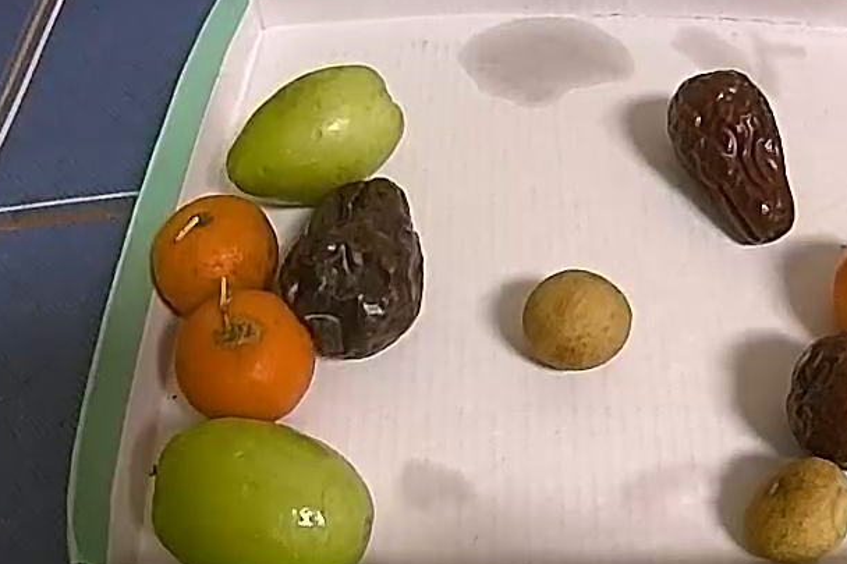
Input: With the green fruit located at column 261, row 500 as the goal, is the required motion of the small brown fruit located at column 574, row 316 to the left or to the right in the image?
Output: Left.
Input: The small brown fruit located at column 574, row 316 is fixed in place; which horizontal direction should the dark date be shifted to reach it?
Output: Right.
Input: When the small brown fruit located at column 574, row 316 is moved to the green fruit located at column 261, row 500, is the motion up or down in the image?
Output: Down.
